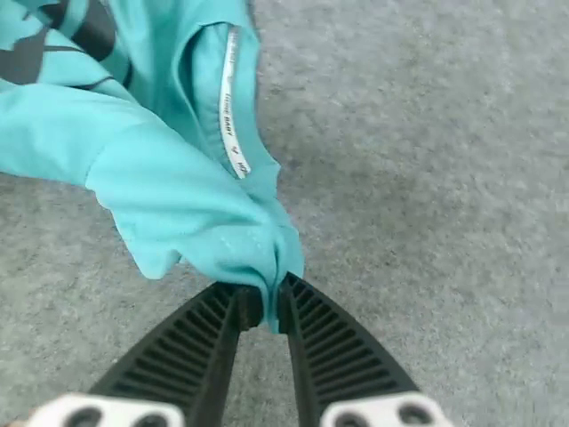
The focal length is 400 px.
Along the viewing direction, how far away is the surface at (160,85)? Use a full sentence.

The camera sees the surface at (160,85) at a depth of 243 mm.

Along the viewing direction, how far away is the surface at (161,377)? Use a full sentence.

The camera sees the surface at (161,377) at a depth of 84 mm.

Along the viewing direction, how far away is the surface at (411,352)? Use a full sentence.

The camera sees the surface at (411,352) at a depth of 300 mm.

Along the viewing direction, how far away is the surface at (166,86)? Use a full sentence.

The camera sees the surface at (166,86) at a depth of 244 mm.

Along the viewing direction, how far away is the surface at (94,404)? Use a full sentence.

The camera sees the surface at (94,404) at a depth of 73 mm.

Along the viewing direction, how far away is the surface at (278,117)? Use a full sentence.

The camera sees the surface at (278,117) at a depth of 279 mm.

